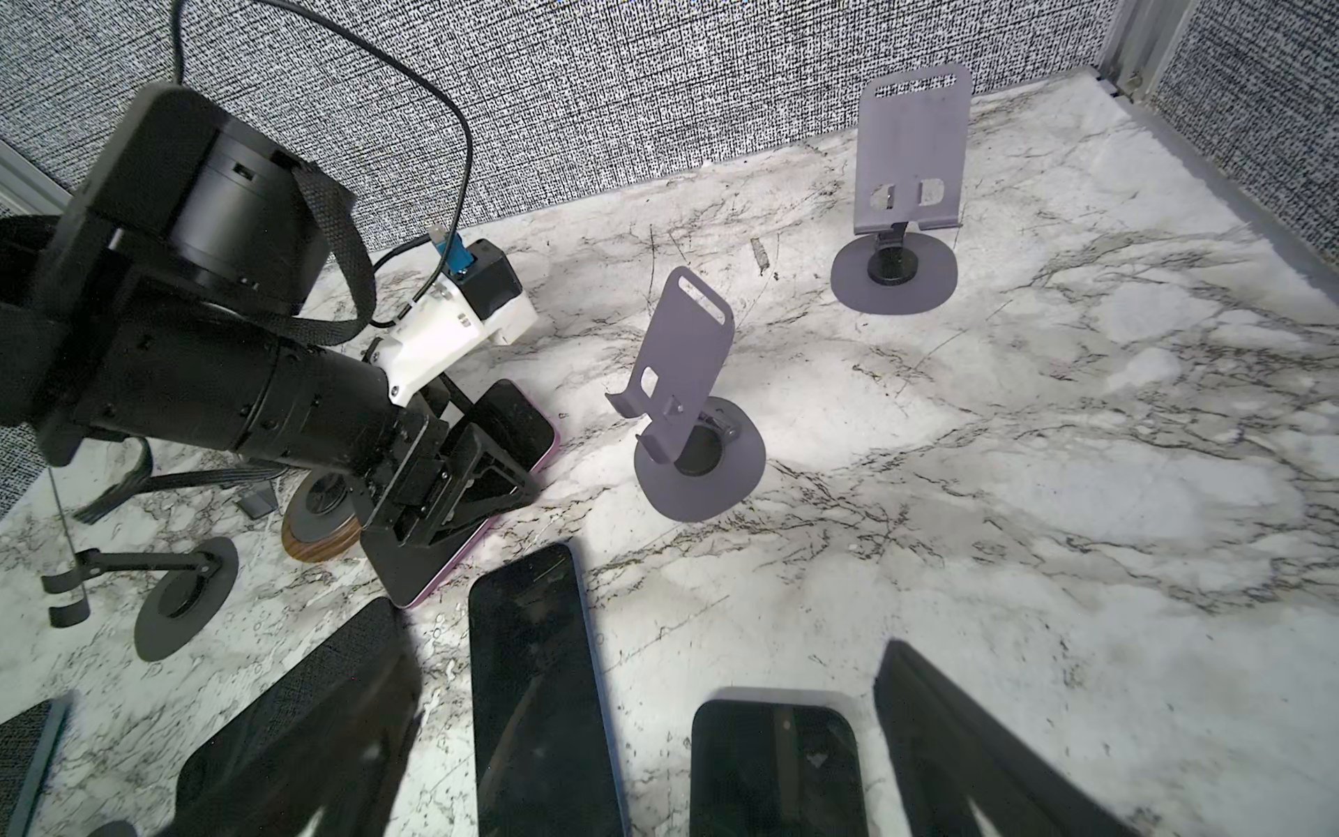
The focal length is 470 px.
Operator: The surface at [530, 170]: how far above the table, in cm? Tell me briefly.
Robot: It's 4.7 cm up.
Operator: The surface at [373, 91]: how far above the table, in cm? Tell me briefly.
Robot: Its height is 15.4 cm.
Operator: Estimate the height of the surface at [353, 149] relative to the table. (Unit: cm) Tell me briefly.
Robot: Its height is 11.4 cm.
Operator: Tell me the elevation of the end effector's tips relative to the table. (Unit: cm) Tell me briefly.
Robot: The drop is 16.3 cm.
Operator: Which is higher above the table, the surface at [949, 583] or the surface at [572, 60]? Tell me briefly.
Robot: The surface at [572, 60] is higher.
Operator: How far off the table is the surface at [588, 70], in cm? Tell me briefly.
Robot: Its height is 11.5 cm.
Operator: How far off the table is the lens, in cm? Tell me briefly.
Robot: The camera is at 26.5 cm.
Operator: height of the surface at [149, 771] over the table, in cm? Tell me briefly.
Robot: Its height is 0.0 cm.
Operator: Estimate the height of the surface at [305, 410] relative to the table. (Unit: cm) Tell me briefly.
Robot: Its height is 14.7 cm.
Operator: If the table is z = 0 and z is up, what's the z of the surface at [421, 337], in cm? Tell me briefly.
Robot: It's 12.5 cm up.
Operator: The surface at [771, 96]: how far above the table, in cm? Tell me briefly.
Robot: Its height is 4.6 cm.
